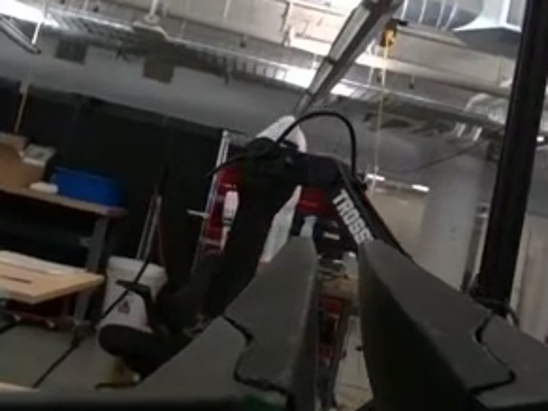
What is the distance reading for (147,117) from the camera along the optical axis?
4.785 m

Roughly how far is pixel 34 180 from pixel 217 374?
14.468ft

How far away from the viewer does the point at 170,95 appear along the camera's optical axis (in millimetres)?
4937

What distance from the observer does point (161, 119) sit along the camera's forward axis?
4808 millimetres

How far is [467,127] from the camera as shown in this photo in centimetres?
507.2

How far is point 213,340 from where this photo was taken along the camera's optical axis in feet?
0.227

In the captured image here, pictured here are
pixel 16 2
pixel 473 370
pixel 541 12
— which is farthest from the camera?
pixel 16 2

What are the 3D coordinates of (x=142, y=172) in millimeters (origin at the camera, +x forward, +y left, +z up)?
(4680, 1007, 257)

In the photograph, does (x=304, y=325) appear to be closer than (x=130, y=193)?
Yes

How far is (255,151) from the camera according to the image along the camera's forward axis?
74.4 centimetres

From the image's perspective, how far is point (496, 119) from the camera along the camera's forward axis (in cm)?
491.4

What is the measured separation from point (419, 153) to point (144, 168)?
223.9 centimetres

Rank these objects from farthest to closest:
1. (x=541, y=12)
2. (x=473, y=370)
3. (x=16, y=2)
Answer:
1. (x=16, y=2)
2. (x=541, y=12)
3. (x=473, y=370)

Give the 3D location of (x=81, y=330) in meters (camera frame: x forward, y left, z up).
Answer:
(4.504, 1.392, -0.902)

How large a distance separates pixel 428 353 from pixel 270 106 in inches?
197.50

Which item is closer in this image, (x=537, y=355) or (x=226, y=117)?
(x=537, y=355)

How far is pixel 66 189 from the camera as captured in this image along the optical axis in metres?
4.255

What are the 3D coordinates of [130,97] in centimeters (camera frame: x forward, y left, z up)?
(489.8, 115.5, 87.8)

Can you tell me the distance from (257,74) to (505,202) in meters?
4.277

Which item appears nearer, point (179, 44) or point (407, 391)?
point (407, 391)

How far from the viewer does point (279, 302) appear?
0.080 metres

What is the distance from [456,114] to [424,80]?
0.384 m

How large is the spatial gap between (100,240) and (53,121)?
3.558ft
